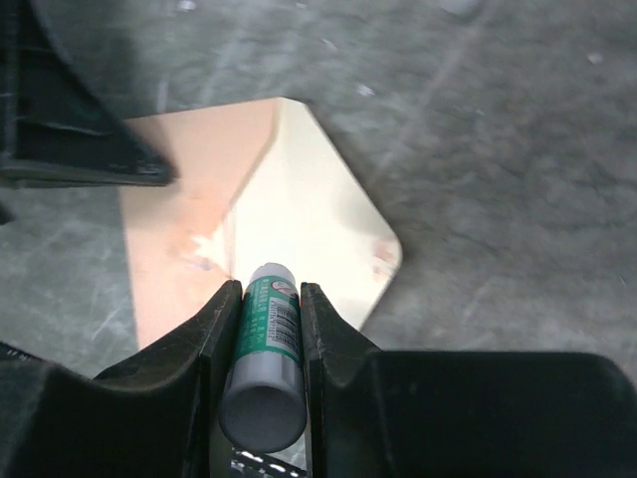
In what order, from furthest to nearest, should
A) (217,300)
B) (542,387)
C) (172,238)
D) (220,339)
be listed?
(172,238) > (217,300) > (220,339) > (542,387)

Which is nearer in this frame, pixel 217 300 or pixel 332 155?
pixel 217 300

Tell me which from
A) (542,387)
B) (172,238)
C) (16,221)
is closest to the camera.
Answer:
(542,387)

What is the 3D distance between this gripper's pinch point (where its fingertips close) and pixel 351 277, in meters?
0.085

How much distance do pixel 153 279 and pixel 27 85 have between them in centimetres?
12.8

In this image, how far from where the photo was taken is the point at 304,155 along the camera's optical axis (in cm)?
22.9

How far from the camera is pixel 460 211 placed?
21.5 cm

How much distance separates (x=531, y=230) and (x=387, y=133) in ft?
0.269

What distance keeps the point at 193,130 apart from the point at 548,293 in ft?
0.669

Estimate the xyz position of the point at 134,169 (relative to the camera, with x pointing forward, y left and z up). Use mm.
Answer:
(233, 102, 38)

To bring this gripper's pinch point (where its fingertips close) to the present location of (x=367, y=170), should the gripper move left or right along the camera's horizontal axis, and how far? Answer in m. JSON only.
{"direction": "right", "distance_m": 0.040}

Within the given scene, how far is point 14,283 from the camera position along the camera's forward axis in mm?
308

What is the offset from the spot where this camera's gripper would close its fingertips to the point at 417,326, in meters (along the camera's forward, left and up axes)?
(0.082, -0.067, -0.028)

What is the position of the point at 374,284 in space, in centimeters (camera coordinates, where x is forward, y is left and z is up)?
(22.2, -2.8, -2.3)

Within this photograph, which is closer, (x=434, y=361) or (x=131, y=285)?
(x=434, y=361)

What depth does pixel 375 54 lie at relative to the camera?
0.212m

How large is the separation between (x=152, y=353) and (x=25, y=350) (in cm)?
31.0

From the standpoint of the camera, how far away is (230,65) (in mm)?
233

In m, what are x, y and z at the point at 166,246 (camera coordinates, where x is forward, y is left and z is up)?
(0.263, 0.095, -0.005)

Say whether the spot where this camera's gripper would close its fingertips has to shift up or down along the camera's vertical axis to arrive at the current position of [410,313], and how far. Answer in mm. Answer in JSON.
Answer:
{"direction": "down", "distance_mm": 21}

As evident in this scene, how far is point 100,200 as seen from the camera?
0.896ft

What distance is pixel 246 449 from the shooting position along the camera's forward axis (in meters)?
0.097

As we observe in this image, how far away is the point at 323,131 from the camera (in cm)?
22.6

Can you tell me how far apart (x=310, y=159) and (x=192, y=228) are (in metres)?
0.084

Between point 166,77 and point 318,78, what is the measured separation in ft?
0.301

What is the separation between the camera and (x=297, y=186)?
23.3cm
